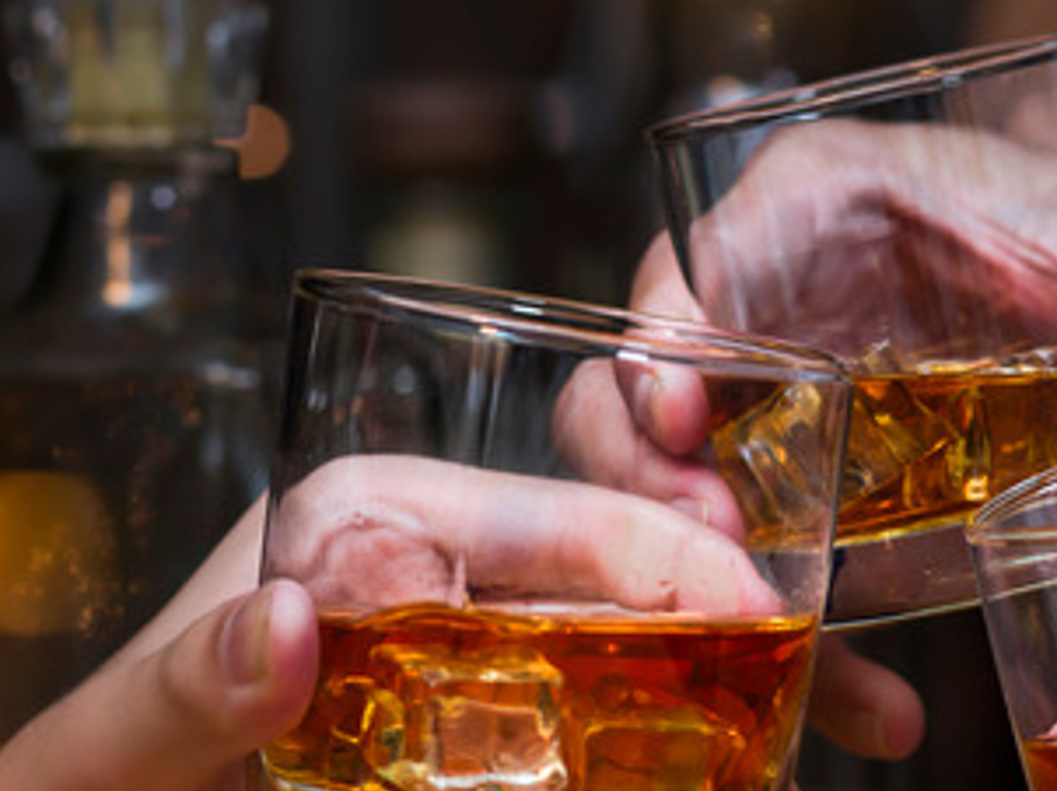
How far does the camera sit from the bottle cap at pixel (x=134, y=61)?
In camera coordinates, the bottle cap at pixel (x=134, y=61) has a depth of 0.775 metres.

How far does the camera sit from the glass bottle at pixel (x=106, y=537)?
In camera coordinates, the glass bottle at pixel (x=106, y=537) has a depth of 0.763 metres.

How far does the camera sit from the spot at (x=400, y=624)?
In camera coordinates, the spot at (x=400, y=624) has a depth of 0.562 metres.

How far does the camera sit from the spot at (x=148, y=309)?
In camera coordinates, the spot at (x=148, y=309) has a depth of 0.776 metres.

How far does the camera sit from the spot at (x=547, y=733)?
In camera coordinates, the spot at (x=547, y=733) has a depth of 0.562 metres.

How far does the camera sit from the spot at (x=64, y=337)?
In camera coordinates, the spot at (x=64, y=337) has a depth of 0.769 metres.

